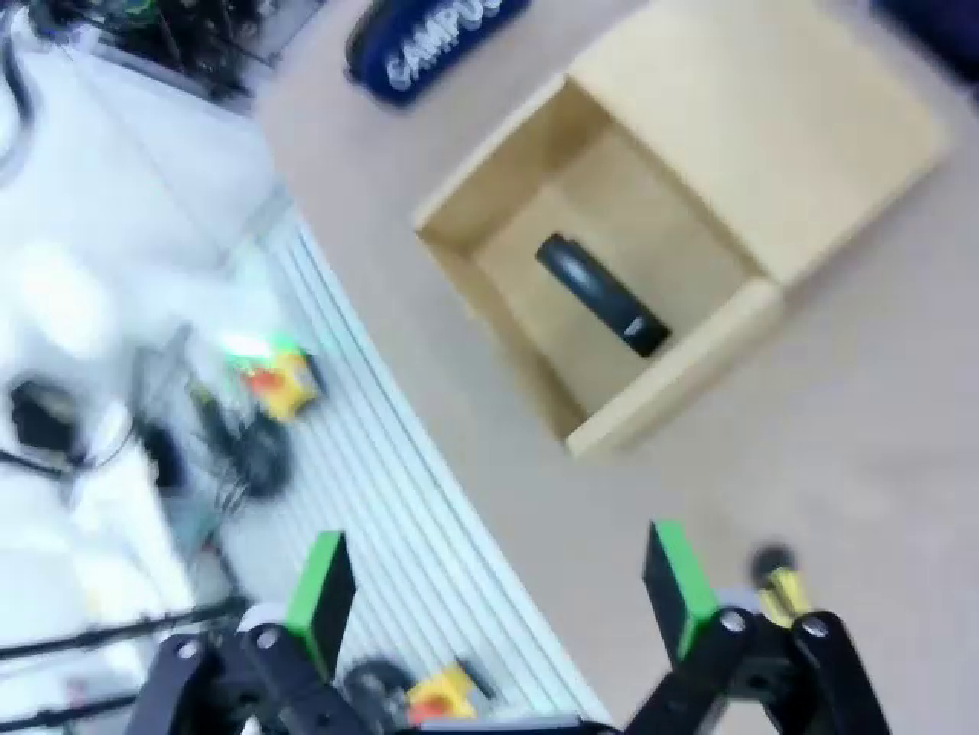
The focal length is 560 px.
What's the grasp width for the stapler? about 0.031 m
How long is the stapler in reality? about 0.120 m
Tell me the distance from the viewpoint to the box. about 0.343 m
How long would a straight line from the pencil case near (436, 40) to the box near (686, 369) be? about 0.430 m
